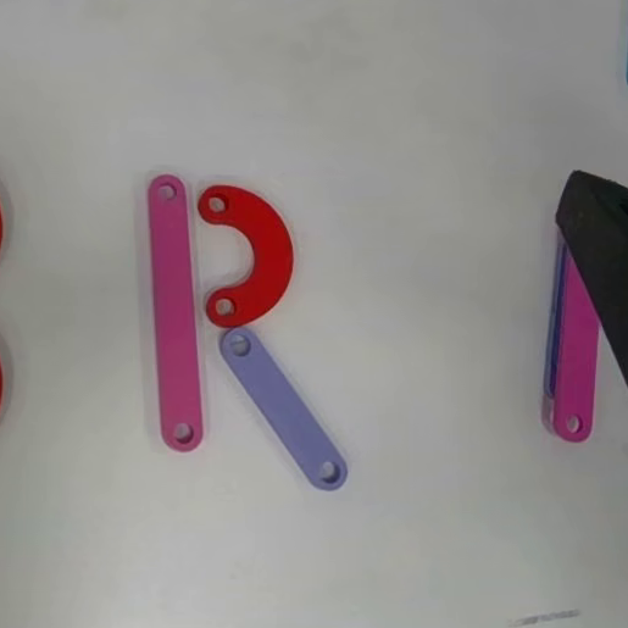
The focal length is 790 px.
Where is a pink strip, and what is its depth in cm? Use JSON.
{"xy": [165, 193], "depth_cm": 38.2}
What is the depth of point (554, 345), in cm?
39.9
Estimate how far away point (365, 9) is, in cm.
43.3
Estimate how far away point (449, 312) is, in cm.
39.8
